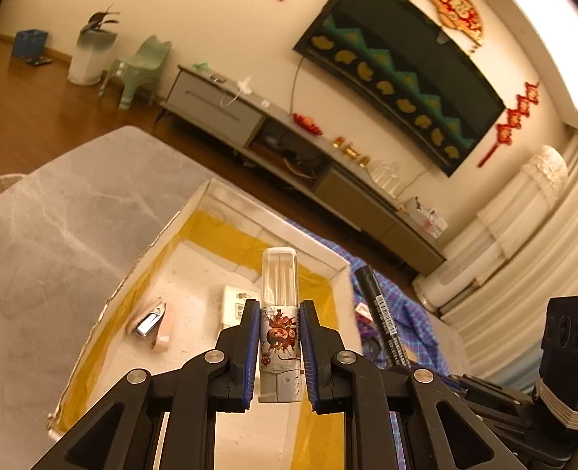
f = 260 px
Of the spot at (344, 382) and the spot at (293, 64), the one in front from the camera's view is the spot at (344, 382).
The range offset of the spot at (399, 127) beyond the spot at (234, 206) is 1.18 metres.
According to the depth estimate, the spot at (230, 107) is 1.31 metres from the camera.
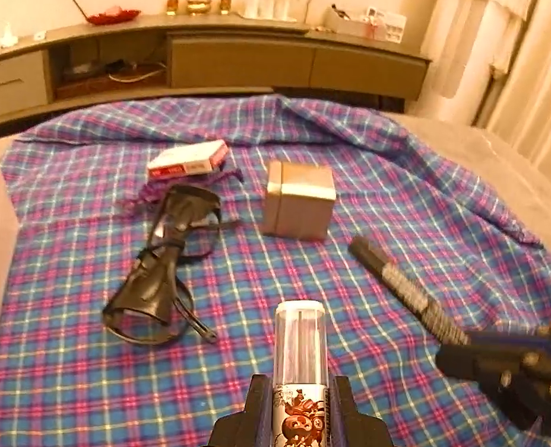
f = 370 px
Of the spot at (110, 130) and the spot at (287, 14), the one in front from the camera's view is the spot at (110, 130).
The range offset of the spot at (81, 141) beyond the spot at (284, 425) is 0.28 metres.
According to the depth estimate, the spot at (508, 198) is 0.43 metres from the camera.
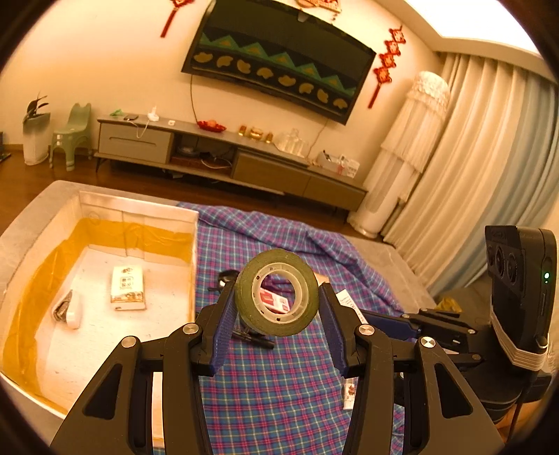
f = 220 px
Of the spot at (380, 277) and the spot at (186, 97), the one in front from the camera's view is the spot at (380, 277).
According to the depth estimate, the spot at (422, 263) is 1.56 metres from the camera.
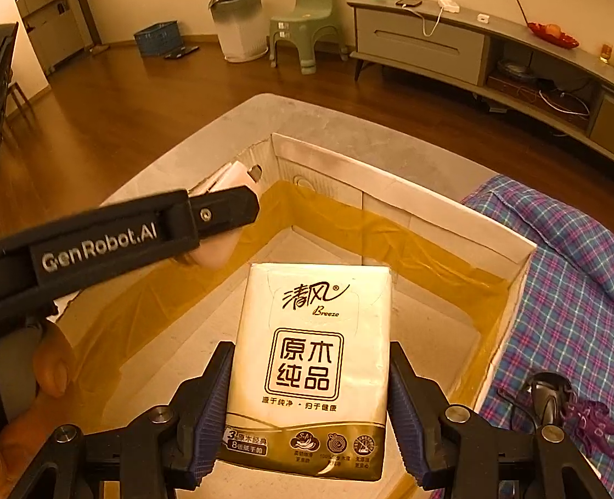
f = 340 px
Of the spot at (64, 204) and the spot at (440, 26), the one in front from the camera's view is the spot at (440, 26).
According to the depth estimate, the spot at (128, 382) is 0.25 metres from the camera.
